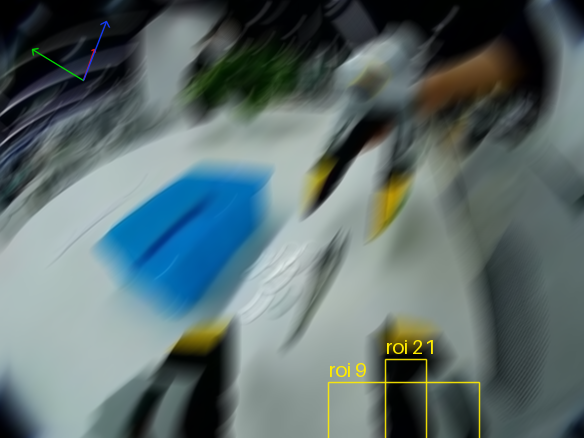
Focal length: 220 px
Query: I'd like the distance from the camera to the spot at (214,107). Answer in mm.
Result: 672
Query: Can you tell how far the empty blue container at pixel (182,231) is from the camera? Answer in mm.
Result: 246
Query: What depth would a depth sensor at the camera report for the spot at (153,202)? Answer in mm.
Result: 223
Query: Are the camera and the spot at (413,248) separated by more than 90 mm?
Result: Yes
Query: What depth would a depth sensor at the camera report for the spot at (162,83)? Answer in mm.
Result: 2286
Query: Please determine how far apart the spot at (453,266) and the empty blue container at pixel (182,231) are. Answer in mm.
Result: 324
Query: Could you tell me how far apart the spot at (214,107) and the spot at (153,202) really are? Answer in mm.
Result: 598
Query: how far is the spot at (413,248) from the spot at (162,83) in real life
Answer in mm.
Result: 3547
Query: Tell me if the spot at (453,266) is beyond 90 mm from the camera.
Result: Yes
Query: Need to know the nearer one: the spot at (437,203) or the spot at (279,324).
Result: spot at (279,324)
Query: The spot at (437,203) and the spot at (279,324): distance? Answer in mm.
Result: 308
